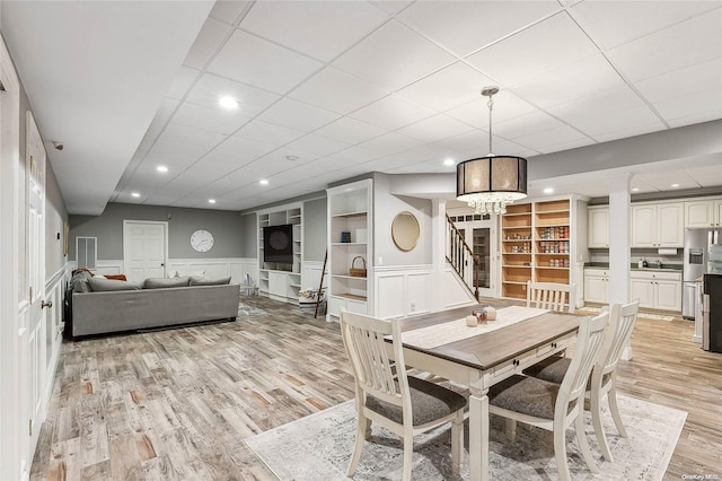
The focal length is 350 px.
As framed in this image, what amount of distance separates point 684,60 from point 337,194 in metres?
4.81

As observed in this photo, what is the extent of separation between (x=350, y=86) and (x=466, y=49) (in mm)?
842

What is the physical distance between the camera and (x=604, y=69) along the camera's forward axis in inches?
90.8

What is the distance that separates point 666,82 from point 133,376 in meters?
5.28

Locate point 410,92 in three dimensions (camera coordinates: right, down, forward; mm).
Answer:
(367, -1111, 2652)

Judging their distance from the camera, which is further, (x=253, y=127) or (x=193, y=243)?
(x=193, y=243)

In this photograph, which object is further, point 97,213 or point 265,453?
point 97,213

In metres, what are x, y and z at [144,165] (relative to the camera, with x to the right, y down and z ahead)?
(-3.05, -1.06, 5.00)

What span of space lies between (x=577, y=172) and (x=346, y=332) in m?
3.55

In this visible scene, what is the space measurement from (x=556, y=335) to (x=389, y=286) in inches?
130

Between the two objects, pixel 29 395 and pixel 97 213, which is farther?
pixel 97 213

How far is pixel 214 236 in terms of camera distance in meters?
10.5

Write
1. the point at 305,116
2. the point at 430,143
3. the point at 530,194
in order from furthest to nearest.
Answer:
the point at 530,194 → the point at 430,143 → the point at 305,116

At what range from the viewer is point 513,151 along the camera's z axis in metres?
4.29

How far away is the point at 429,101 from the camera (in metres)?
2.81

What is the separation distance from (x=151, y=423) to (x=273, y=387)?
40.1 inches

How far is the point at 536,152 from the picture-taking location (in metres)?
4.34

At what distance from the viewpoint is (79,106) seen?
221cm

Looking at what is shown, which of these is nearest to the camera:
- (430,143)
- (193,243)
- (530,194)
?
(430,143)

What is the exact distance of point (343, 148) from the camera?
4156mm

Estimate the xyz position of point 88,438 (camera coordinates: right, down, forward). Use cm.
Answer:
(-191, 139, 248)

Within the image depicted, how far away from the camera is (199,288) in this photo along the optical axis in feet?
19.3

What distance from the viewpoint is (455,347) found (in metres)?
2.16
